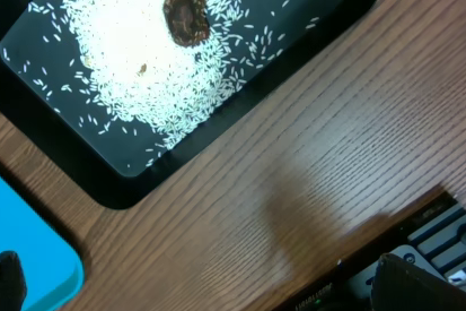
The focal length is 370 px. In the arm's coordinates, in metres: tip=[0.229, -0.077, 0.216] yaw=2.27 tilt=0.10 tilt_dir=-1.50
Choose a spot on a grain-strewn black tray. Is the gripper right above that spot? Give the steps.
Grain-strewn black tray: pixel (103, 158)
Going straight down, the gripper lands at: (219, 82)
Error right in the image ≈ -0.106 m
Error up in the image ≈ -0.074 m
Image right, in the arm's axes = (cos(yaw), sin(yaw)) = (cos(2.27), sin(2.27)) = (-0.644, 0.765)
Image up, in the arm's axes = (-sin(yaw), cos(yaw)) = (-0.765, -0.644)
Move = error right × image right + error up × image up = -0.106 × (-0.644, 0.765) + (-0.074) × (-0.765, -0.644) = (0.125, -0.033) m
Goal = tip + move = (0.229, -0.077) + (0.125, -0.033) = (0.354, -0.110) m
Distance to move = √(0.125² + (-0.033)²) = 0.129 m
Lined up (within 0.02 m)? 0.129 ≥ 0.02, so no
